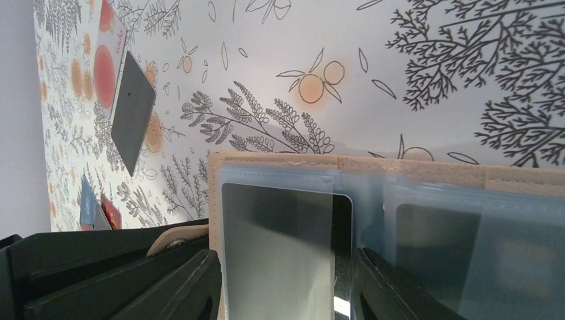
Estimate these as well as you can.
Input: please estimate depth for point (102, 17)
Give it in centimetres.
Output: 23.7 centimetres
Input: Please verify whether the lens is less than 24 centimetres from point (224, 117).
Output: Yep
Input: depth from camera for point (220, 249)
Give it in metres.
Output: 0.127 metres
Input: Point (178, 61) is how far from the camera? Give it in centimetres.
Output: 16.8 centimetres
